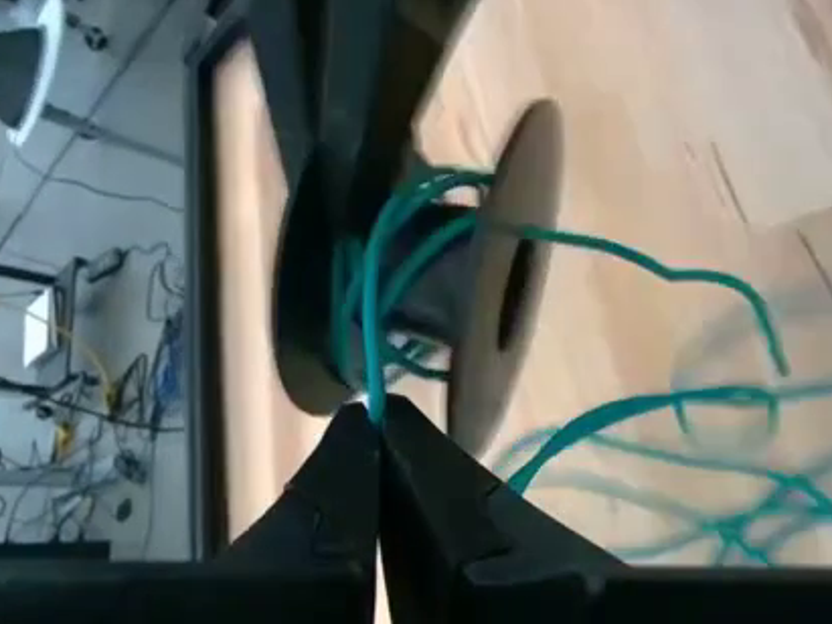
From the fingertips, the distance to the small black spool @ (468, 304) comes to 2.8 cm.
